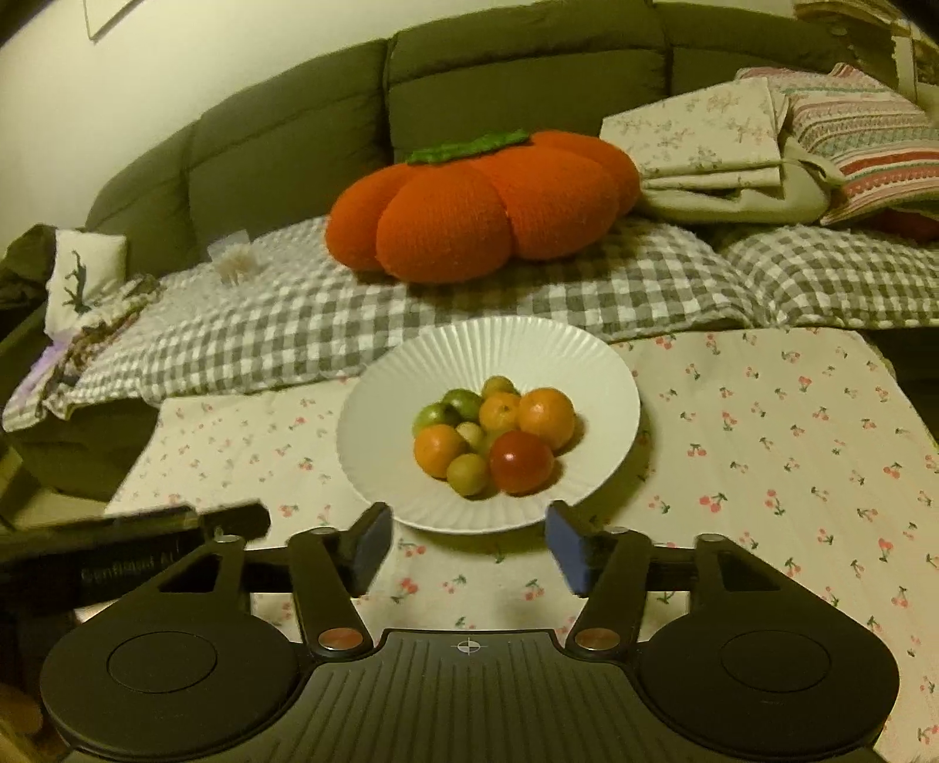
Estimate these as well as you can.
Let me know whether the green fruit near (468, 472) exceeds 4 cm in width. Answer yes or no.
no
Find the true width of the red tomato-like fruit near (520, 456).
3.8 cm
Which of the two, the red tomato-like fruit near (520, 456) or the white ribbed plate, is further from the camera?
the white ribbed plate
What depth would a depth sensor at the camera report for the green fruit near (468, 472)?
25.9 cm
